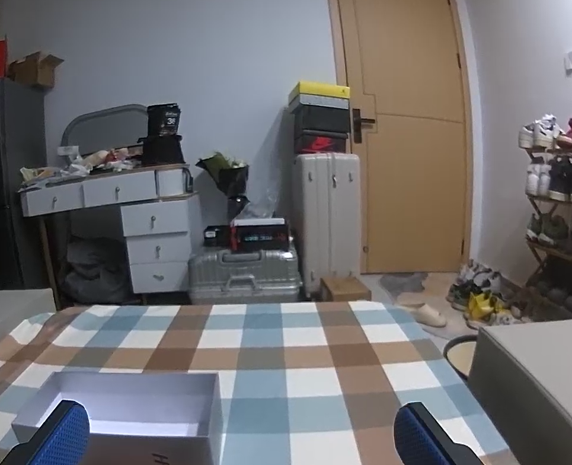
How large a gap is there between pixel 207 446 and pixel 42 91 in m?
2.52

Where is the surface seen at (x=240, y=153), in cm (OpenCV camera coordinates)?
(-25.8, -46.6, 211.1)

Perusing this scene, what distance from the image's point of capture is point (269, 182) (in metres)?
2.15

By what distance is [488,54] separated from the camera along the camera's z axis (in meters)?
1.92

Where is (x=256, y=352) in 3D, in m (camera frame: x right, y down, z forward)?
(-0.039, 0.165, 0.488)

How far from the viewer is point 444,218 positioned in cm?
226.9

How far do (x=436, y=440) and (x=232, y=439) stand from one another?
283 millimetres

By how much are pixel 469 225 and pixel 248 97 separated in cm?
163.1

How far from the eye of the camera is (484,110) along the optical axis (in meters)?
2.09

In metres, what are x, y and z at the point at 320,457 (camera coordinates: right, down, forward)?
(0.036, 0.199, 0.282)

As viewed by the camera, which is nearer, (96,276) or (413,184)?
(96,276)

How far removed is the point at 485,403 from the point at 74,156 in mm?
2037

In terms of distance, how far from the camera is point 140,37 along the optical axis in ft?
6.34

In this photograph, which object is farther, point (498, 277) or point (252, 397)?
point (498, 277)

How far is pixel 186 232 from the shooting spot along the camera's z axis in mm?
1714

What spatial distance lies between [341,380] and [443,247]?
7.027 feet

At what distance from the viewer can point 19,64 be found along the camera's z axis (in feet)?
5.68

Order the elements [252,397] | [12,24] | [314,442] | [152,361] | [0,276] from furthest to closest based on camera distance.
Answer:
[12,24], [0,276], [152,361], [252,397], [314,442]

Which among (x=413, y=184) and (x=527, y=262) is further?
(x=413, y=184)

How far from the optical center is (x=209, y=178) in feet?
6.79

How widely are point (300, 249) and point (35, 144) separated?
1.74m

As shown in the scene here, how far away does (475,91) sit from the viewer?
211.0 cm

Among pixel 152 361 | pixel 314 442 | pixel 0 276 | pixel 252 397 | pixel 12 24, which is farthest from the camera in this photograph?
pixel 12 24
